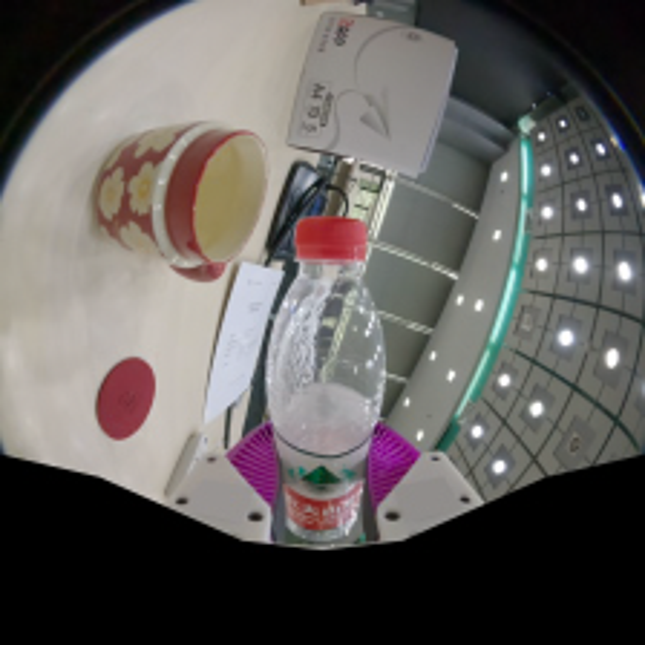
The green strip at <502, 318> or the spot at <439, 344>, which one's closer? Going with the green strip at <502, 318>.
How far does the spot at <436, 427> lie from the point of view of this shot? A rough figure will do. About 3.5 metres.
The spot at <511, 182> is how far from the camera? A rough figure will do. 2.8 metres from the camera.
